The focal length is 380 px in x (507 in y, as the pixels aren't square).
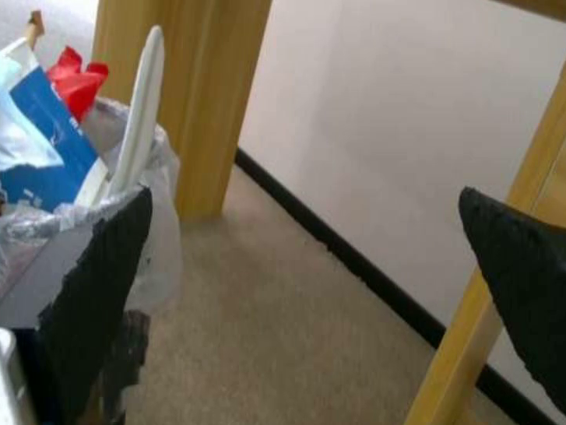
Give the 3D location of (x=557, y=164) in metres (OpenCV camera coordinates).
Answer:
(0.184, -0.024, 0.254)

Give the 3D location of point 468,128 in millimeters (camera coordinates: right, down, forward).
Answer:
(468, -159, 962)

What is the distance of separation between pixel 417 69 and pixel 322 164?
37.6 cm

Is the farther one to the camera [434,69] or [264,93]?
[264,93]

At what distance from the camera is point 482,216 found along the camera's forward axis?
112 mm

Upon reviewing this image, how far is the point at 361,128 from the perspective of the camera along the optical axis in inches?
46.06

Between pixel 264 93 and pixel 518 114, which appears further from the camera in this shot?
pixel 264 93

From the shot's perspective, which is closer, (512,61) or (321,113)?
(512,61)

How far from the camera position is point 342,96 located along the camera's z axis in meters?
1.217

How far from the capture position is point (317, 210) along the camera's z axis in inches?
51.13

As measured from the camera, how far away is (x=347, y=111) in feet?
3.953

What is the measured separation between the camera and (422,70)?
103.4 cm

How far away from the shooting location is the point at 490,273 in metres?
0.110

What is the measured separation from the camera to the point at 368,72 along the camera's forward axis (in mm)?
1147

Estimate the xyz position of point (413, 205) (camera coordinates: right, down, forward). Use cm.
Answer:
(36.5, -1.4, 106.6)

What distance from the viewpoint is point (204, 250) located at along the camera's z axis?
3.379ft

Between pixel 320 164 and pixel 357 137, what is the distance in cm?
15.8

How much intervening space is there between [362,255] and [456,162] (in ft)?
1.140

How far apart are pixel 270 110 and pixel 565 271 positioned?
138.8 centimetres

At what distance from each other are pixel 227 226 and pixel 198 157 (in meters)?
0.197

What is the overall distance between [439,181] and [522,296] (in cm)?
98.9
